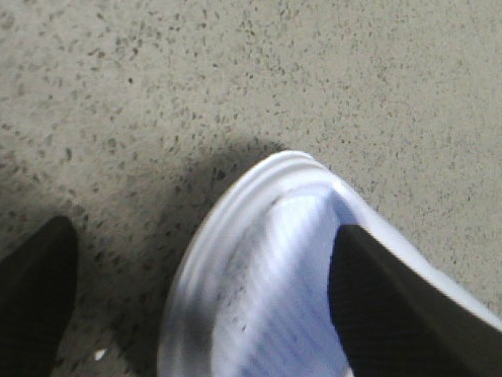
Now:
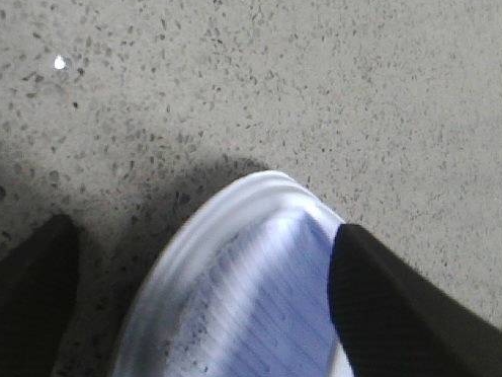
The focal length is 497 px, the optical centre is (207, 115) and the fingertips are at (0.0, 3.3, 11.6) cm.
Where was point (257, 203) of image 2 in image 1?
[286, 178]
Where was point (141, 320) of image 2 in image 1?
[187, 283]
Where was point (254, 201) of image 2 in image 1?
[284, 176]
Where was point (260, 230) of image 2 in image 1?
[290, 205]
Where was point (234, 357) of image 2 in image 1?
[267, 321]
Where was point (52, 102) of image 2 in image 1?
[111, 77]
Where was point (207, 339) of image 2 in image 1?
[246, 299]
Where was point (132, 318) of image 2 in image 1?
[178, 282]
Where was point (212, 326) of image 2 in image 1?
[249, 288]
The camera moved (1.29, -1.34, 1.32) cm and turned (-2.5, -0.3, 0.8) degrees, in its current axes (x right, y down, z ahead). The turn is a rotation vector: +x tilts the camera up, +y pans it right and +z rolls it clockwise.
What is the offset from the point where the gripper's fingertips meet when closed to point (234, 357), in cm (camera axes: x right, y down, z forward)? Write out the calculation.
Match in image 1: (267, 321)
Lens distortion: small
With the camera's turn undone = (267, 321) rotated by (2.5, 0.3, -0.8) degrees = (271, 295)
Shift in y = 295 - 357 = -62 px
Pixels from centre = 295 - 115 = 180 px
Depth = (focal length * move down - pixels from centre * move ahead) / shift = (497 * (-1.34) - 180 * 1.32) / (-62) = (-665.98 - 237.6) / (-62) = -903.58 / (-62) = 14.6 cm
Right of the camera = (x - centre x) * depth / focal length = (234 - 207) * 14.6 / 497 = 0.8 cm
Down from the camera = (y - centre y) * depth / focal length = (357 - 115) * 14.6 / 497 = 7.1 cm
From the fingertips = (right, down, depth) - fingertips = (0.8, 7.1, 14.6) - (0.0, 3.3, 11.6) = (0.8, 3.8, 3.0) cm
Between the fingers? no
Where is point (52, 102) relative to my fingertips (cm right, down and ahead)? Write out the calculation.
Match in image 1: (111, 77)
Lens distortion: small
With the camera's turn undone = (111, 77) rotated by (2.5, 0.3, -0.8) degrees = (113, 56)
Shift in x = 113 - 52 = 61 px
Pixels from centre = 113 - 207 = -94 px
Depth = (focal length * move right - pixels from centre * move ahead) / shift = (497 * 1.29 - (-94) * 1.32) / 61 = (641.13 - (-124.08)) / 61 = 765.21 / 61 = 12.5 cm
Right of the camera = (x - centre x) * depth / focal length = (52 - 207) * 12.5 / 497 = -3.9 cm
Down from the camera = (y - centre y) * depth / focal length = (102 - 115) * 12.5 / 497 = -0.3 cm
From the fingertips = (right, down, depth) - fingertips = (-3.9, -0.3, 12.5) - (0.0, 3.3, 11.6) = (-3.9, -3.6, 0.9) cm
Between the fingers? no
